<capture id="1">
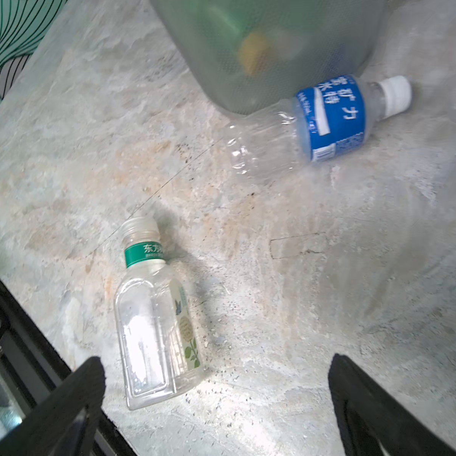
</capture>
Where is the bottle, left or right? left
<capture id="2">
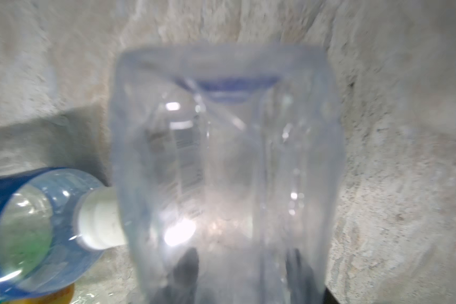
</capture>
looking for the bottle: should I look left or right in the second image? left
